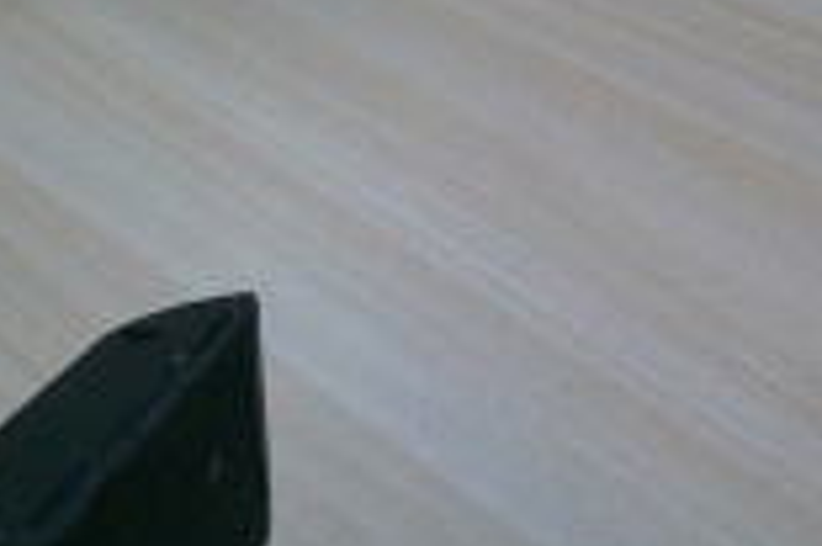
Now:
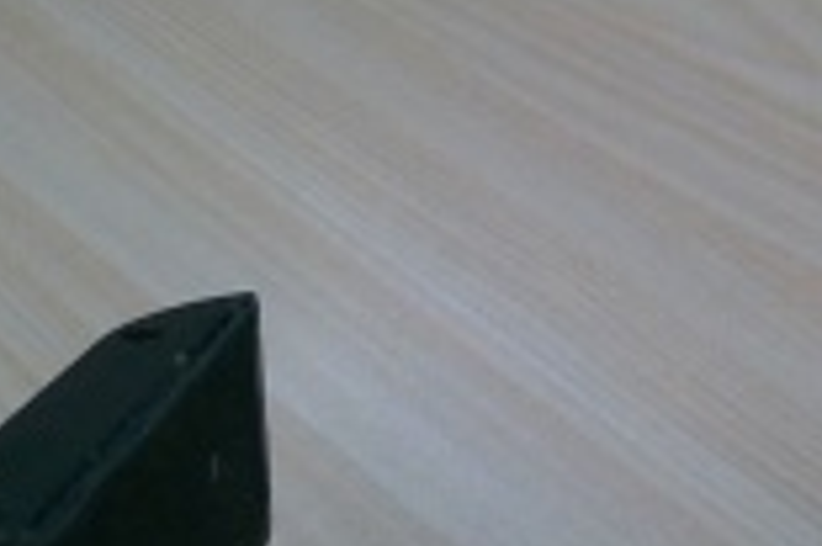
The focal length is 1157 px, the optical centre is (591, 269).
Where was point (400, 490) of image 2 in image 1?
[337, 391]
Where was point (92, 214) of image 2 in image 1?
[14, 136]
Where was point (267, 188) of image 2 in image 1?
[197, 103]
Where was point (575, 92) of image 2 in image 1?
out of view
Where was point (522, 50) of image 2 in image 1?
out of view
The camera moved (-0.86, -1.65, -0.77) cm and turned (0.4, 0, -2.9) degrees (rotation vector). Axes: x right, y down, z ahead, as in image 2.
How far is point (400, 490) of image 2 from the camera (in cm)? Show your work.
Match in image 1: (337, 391)
Lens distortion: small
Without the rotation = (337, 391) rotated by (-0.4, 0, 2.9) degrees = (331, 386)
Shift in y = 386 - 490 = -104 px
Pixels from centre = 386 - 269 = 117 px
Depth = (focal length × move down - pixels from centre × move ahead) / shift = (1157 × (-1.65) - 117 × (-0.77)) / (-104) = (-1909.05 - (-90.09)) / (-104) = -1818.96 / (-104) = 17.5 cm
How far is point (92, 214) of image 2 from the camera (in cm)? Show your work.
Match in image 1: (14, 136)
Lens distortion: small
Without the rotation = (14, 136) rotated by (-0.4, 0, 2.9) degrees = (22, 115)
Shift in y = 115 - 214 = -99 px
Pixels from centre = 115 - 269 = -154 px
Depth = (focal length × move down - pixels from centre × move ahead) / shift = (1157 × (-1.65) - (-154) × (-0.77)) / (-99) = (-1909.05 - 118.58) / (-99) = -2027.63 / (-99) = 20.5 cm
